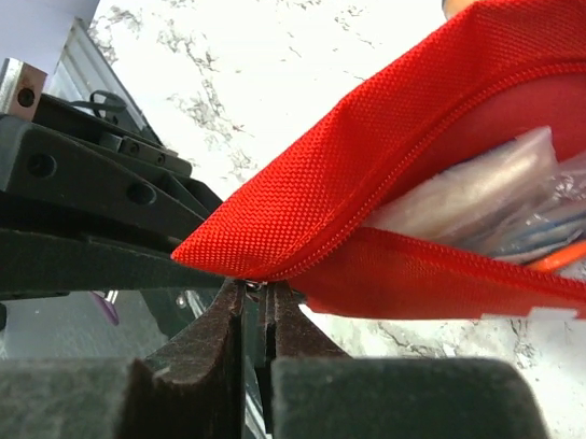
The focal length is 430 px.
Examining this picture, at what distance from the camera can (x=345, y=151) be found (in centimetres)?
12.0

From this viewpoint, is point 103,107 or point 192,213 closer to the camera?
point 192,213

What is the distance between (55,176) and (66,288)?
0.04 m

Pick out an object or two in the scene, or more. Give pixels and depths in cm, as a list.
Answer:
- red pouch (384, 173): 12.7 cm

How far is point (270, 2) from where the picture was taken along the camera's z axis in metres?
0.36

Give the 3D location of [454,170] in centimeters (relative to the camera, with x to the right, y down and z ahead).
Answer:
(5.9, -1.8, 15.9)

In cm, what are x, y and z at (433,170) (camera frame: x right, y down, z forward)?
(5.1, -1.8, 15.7)

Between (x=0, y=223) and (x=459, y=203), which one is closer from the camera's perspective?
(x=0, y=223)

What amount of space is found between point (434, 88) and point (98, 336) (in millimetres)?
492

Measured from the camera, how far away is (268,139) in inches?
13.63

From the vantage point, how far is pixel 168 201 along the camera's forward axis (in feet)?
0.49

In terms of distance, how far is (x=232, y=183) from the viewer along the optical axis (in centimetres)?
37.0

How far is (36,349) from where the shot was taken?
0.61 meters

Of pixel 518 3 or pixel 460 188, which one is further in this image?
pixel 460 188

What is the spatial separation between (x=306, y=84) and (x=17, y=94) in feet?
0.75

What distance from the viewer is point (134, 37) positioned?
501mm

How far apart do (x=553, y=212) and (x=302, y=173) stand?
0.11 m

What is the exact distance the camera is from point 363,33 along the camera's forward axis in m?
0.30
